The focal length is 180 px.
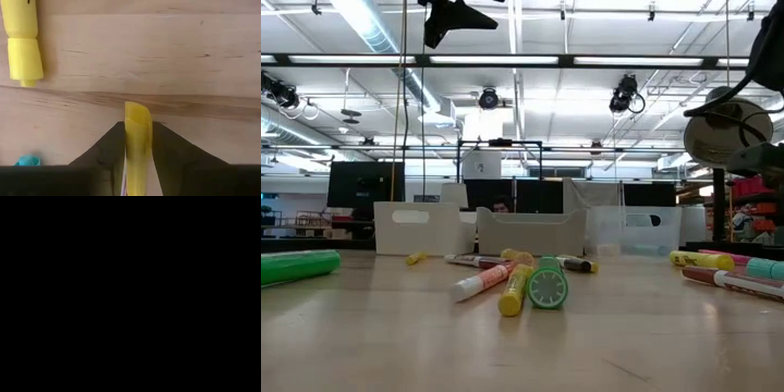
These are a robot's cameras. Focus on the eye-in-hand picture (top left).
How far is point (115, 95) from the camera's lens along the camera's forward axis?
0.104m

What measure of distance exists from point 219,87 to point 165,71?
1.15 inches

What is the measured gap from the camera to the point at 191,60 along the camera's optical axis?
0.303 ft

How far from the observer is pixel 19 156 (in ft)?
0.429

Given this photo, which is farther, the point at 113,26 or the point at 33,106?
the point at 33,106

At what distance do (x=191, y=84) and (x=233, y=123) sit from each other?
0.104ft

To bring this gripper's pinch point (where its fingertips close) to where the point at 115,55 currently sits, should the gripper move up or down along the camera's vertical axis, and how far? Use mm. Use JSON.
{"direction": "up", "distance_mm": 43}

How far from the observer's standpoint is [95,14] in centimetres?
9.4

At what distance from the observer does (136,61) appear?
0.097m

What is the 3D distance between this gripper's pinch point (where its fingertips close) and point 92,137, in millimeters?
32

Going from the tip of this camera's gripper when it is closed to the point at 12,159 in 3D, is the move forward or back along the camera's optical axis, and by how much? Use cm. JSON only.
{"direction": "forward", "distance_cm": 2.4}

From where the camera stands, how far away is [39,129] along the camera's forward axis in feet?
0.395

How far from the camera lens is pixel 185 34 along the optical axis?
0.089 metres

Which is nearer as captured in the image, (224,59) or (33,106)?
(224,59)

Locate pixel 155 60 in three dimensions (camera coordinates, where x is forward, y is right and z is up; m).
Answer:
(0.095, 0.013, 0.020)

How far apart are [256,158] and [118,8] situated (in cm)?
11.2

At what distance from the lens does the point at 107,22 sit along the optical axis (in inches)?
3.68

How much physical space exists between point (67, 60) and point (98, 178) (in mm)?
84

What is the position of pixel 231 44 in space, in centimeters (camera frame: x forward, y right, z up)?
(8.7, 4.9, 2.6)

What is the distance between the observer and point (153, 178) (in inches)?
4.57

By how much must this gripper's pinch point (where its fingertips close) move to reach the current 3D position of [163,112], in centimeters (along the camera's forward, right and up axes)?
(-0.7, 1.3, 1.1)

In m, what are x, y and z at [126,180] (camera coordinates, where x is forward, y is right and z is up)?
(0.112, -0.003, -0.053)

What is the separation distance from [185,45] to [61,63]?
71 mm

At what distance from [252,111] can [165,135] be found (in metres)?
0.049
